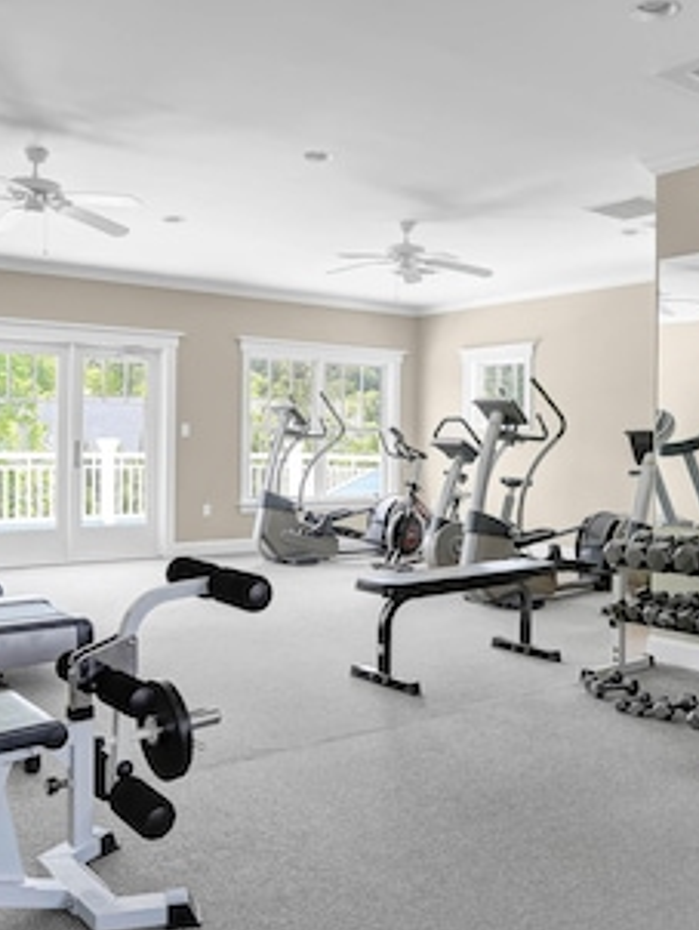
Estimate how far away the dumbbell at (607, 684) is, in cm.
419.9
